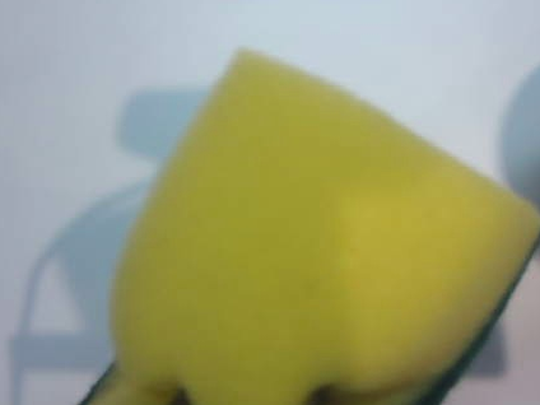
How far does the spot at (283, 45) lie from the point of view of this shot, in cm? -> 22.4
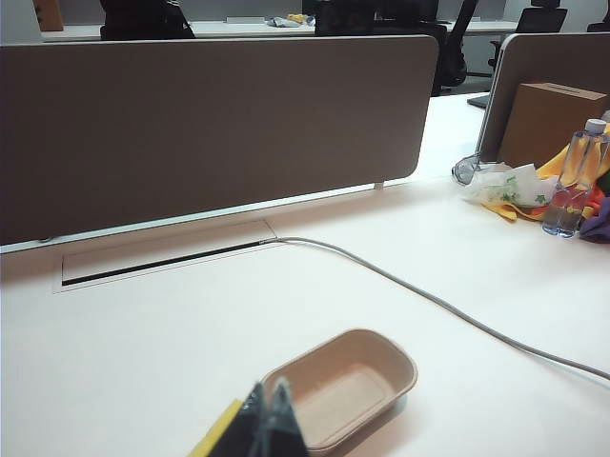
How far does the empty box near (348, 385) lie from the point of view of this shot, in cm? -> 55.1
